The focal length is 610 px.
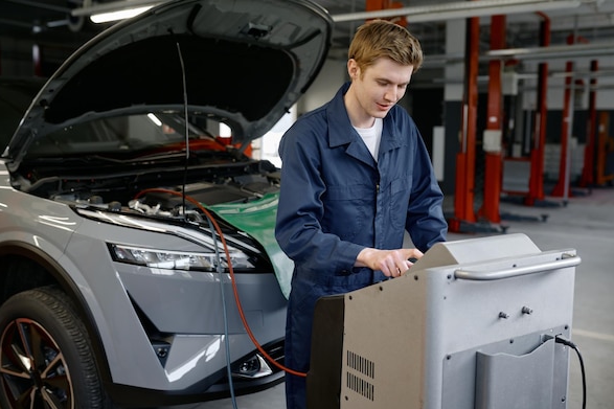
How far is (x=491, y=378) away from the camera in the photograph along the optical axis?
4.49 ft

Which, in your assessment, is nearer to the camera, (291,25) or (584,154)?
(291,25)

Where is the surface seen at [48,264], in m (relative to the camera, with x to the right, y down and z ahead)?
(-0.97, 0.22, 2.28)

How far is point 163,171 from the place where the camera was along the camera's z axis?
2977 mm

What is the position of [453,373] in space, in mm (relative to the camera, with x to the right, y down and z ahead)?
(323, 374, 1345)

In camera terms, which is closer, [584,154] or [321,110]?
[321,110]

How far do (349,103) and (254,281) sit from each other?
813mm

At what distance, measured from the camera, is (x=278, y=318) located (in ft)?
7.72

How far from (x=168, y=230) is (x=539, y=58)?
8434mm

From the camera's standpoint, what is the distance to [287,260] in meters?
2.37

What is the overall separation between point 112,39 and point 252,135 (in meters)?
1.55

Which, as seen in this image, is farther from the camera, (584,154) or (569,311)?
(584,154)

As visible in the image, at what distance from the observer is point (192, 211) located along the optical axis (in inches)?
101

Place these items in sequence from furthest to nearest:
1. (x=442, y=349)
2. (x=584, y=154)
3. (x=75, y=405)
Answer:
(x=584, y=154), (x=75, y=405), (x=442, y=349)

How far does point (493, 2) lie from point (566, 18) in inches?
334

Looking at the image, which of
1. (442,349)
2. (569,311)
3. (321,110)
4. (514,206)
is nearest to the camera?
(442,349)

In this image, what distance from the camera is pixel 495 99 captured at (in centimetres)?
875

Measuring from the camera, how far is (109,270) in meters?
2.12

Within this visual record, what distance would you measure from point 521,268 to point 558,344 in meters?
0.34

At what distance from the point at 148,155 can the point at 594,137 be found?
1594cm

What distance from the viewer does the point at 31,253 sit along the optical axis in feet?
7.71

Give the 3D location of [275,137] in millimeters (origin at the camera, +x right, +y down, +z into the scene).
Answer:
(-402, -857, 7777)

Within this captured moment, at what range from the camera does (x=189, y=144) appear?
11.8 ft
